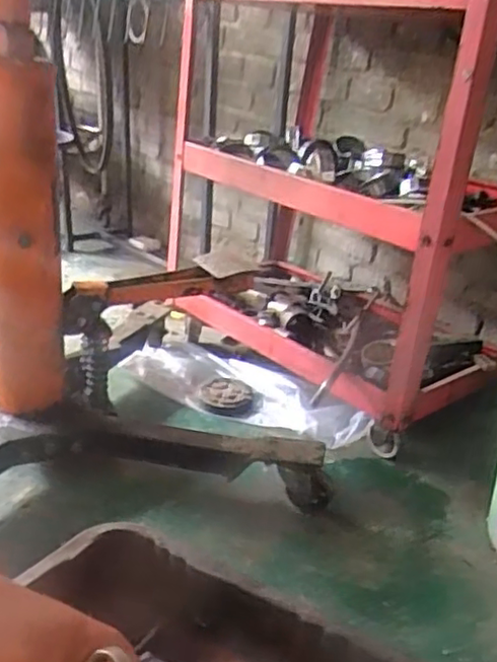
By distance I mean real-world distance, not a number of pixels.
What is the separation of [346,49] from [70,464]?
108.7cm

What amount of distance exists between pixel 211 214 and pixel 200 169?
587 millimetres

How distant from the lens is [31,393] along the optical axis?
1.03 meters

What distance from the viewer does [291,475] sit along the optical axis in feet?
3.25

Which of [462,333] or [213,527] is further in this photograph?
[462,333]

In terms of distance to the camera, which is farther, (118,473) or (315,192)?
(315,192)

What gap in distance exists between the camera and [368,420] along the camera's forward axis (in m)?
1.18

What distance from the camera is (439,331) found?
1434 mm

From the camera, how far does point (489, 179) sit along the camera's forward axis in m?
1.32

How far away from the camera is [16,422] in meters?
1.02

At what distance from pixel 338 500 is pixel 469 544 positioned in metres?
0.21

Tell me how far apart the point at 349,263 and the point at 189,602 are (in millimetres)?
1024

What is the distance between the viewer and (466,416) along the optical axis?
1183mm

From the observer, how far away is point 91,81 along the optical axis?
234.4 centimetres

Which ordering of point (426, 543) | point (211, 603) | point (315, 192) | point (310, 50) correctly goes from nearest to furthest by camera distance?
1. point (211, 603)
2. point (426, 543)
3. point (315, 192)
4. point (310, 50)

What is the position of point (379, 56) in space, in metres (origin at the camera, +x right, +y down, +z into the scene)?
(0.274, -0.559, 1.475)

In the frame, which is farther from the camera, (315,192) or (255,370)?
(255,370)

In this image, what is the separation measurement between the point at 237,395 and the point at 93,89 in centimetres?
154.3

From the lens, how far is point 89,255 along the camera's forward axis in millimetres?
2044

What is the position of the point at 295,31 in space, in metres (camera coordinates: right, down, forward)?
(0.107, -0.669, 1.625)

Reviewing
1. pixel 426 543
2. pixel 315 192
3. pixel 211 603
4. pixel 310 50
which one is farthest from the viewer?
pixel 310 50

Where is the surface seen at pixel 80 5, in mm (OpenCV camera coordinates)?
(-405, -761, 1702)

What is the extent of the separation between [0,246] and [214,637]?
0.62 metres
